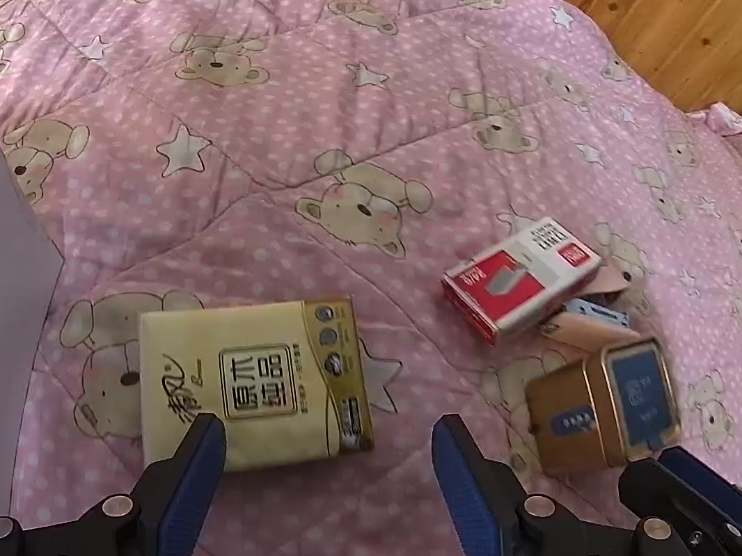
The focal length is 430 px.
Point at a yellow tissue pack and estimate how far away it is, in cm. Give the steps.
Position in the image: (279, 371)
Edges: (141, 395), (362, 378)
Apparent span = √((362 − 141)² + (395 − 378)²) = 222 px
True span ≈ 7.1 cm
Depth = focal length × true span / apparent span = 430 × 7.1 / 222 = 13.8 cm
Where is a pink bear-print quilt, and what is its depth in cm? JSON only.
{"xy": [241, 92], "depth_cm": 20.8}
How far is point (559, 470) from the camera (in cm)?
15.7
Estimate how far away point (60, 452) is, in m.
0.127
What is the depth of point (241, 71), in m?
0.215
